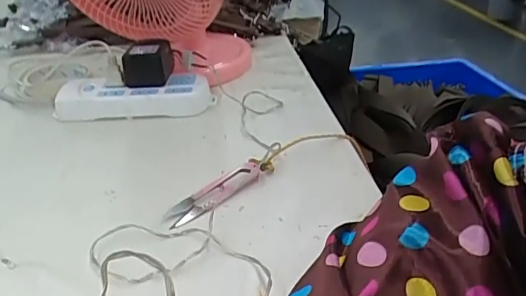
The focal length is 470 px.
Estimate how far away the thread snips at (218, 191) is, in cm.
42.8
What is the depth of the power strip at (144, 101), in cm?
60.6
